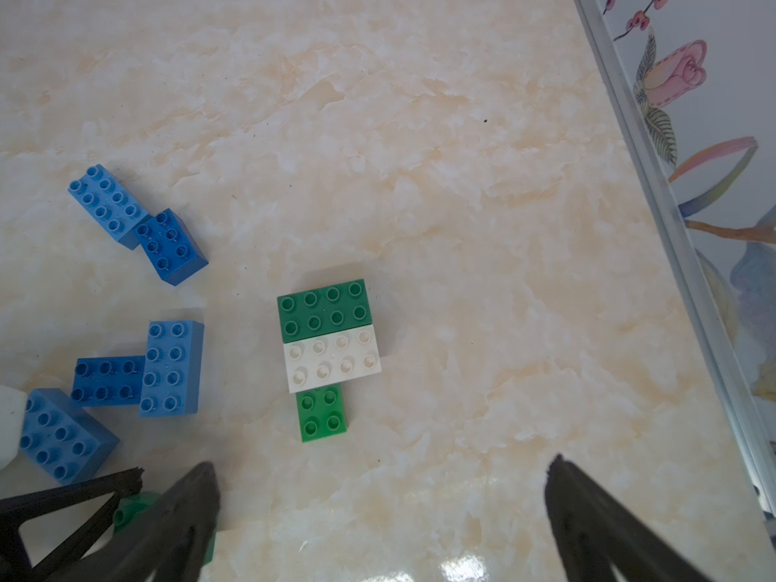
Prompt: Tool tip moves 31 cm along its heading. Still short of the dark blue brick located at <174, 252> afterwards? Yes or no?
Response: no

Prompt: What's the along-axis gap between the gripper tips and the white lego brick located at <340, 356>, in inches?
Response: about 5.2 in

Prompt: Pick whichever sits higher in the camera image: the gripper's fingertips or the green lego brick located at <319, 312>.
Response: the green lego brick located at <319, 312>

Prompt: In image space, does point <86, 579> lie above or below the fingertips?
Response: below

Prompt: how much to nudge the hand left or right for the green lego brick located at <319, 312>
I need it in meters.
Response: 0.049 m to the left

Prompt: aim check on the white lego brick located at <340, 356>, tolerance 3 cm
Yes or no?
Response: no

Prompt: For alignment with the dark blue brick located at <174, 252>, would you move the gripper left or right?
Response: left

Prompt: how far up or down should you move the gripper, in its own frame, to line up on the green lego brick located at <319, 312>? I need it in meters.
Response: 0.032 m down

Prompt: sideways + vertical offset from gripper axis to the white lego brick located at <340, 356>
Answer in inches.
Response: 1.3 in to the left; 2.2 in down

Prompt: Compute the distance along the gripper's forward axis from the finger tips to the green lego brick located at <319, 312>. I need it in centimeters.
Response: about 15.3 cm

